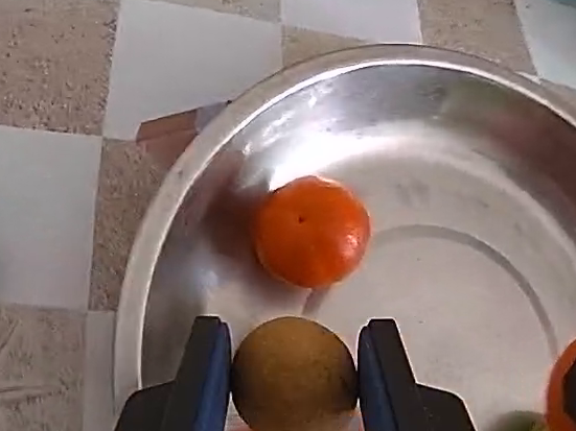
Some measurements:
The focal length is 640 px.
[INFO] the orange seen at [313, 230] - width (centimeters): 3.6
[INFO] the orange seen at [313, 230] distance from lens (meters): 0.198
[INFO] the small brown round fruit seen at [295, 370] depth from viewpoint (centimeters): 11.5
